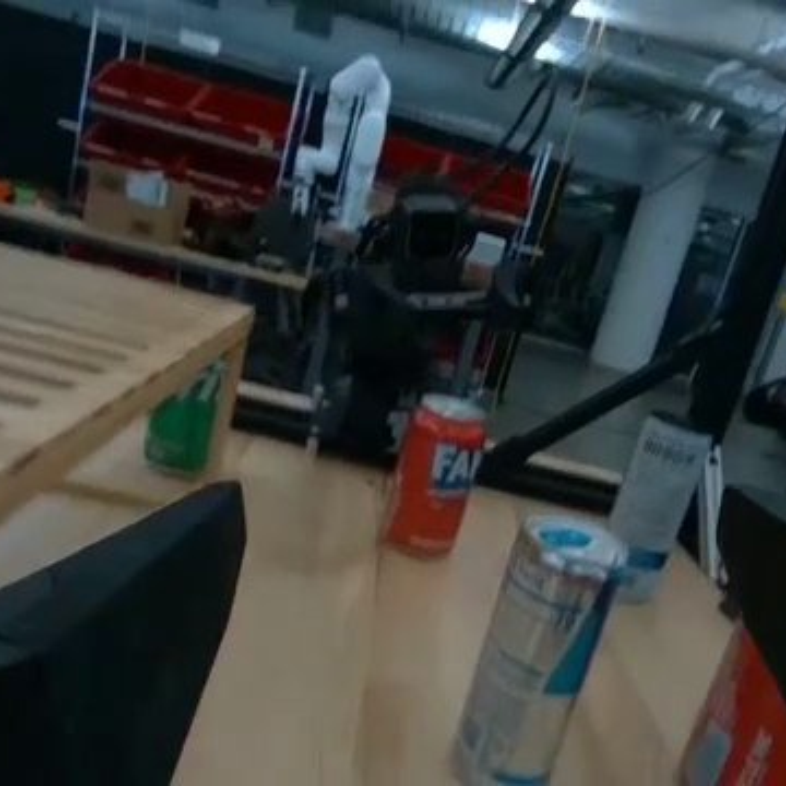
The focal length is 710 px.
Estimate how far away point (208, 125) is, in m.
3.873
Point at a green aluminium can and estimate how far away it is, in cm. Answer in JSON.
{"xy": [182, 418], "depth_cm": 59.3}
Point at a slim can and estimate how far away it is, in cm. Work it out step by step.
Position in the image: (566, 564)
Endpoints: (484, 639), (586, 673)
Size in pixels = sqrt((586 - 484)^2 + (673 - 639)^2) = 108 px
True size ≈ 5.0 cm
Distance = focal length * true size / size in pixels = 710 * 5.0 / 108 = 32.9 cm
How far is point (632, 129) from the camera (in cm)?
452.5
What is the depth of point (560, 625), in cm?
32.3
